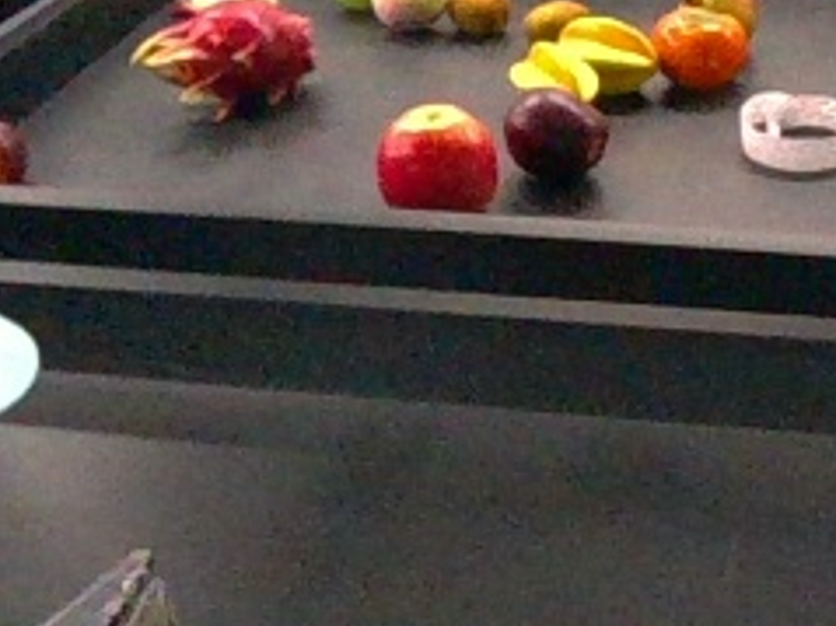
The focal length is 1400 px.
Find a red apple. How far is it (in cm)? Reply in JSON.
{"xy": [438, 152], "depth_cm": 106.3}
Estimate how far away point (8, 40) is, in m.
1.272
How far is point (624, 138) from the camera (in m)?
1.201
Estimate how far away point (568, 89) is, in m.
1.219
